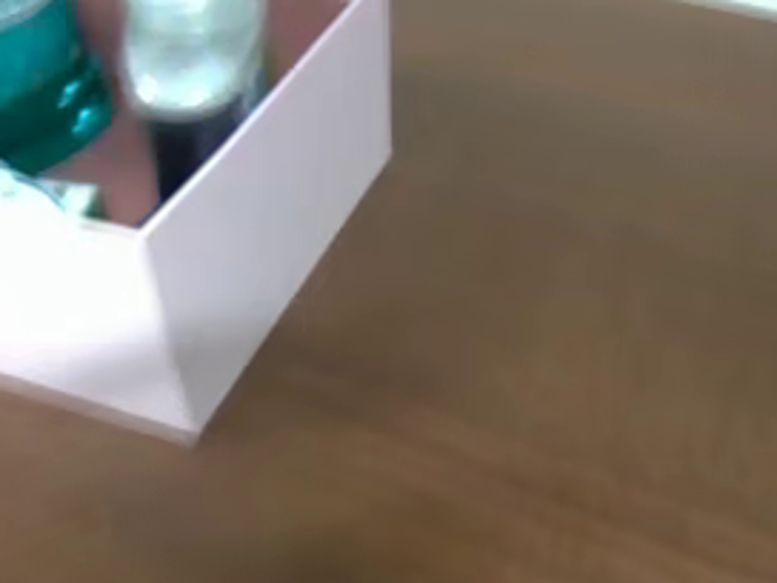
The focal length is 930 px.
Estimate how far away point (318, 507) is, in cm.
31.5
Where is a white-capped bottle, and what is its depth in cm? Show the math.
Position in the image: (195, 41)
Edges: (124, 44), (264, 36)
Size in pixels = sqrt((264 - 124)**2 + (44 - 36)**2) = 140 px
True size ~ 4.6 cm
Depth = focal length * true size / size in pixels = 930 * 4.6 / 140 = 30.6 cm
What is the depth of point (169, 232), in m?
0.273
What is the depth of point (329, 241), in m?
0.409
